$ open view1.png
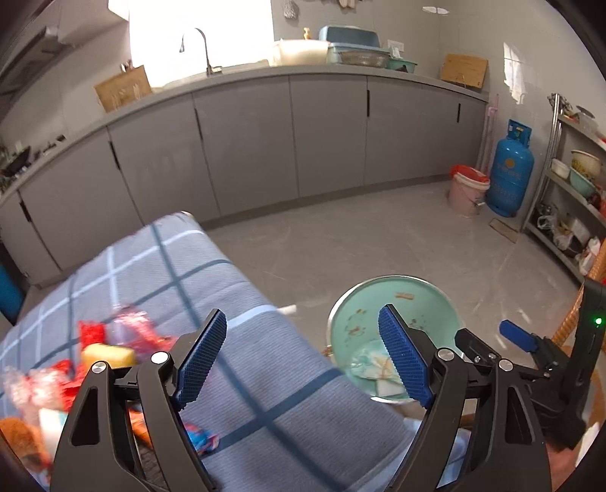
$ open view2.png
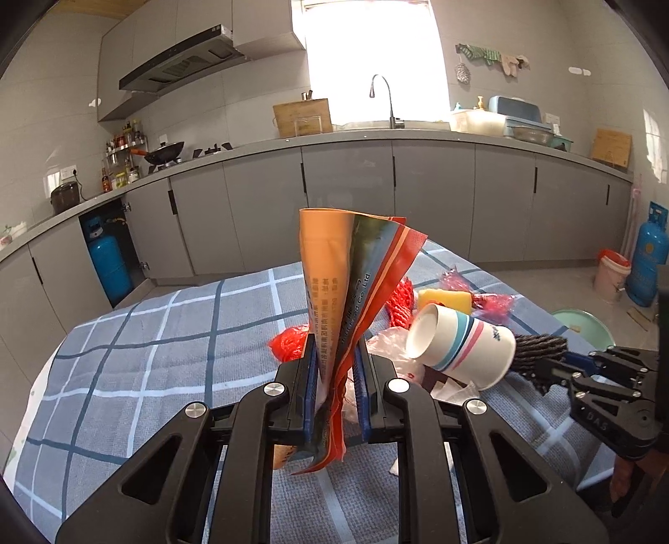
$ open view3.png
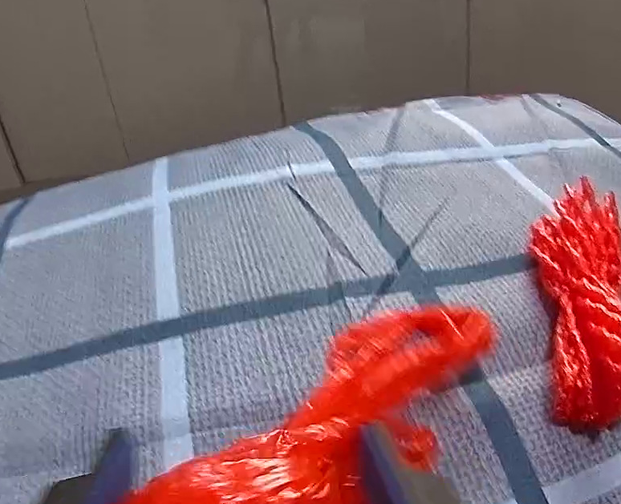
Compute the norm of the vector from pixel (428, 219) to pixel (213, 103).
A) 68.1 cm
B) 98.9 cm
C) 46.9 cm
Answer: B)
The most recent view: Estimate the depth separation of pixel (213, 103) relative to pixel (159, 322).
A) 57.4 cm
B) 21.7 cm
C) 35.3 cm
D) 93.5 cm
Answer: D)
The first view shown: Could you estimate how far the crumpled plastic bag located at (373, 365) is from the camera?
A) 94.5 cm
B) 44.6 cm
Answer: B)
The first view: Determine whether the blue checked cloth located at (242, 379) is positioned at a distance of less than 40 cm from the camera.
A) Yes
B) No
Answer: A)
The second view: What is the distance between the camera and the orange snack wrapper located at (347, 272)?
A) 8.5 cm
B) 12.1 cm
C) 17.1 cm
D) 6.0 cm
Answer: A)
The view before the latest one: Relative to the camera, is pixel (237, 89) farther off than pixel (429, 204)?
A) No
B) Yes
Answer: B)
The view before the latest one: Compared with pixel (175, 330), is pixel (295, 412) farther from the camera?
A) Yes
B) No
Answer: B)
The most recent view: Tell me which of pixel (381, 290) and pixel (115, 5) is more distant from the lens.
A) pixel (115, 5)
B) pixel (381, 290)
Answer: A)
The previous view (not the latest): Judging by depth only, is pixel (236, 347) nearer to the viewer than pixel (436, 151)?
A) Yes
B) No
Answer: A)
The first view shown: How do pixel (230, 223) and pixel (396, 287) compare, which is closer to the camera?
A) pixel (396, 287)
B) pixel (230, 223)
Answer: A)
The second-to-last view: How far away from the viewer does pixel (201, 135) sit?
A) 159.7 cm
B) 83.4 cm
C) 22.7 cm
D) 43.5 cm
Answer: A)
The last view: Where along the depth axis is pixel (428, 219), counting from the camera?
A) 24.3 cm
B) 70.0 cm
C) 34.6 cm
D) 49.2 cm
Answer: A)
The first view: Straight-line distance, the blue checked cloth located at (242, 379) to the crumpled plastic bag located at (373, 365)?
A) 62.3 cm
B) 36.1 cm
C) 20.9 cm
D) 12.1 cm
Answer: B)
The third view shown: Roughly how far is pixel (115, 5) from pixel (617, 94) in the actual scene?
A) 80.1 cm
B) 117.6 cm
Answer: B)
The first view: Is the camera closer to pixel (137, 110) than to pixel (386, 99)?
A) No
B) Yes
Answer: B)
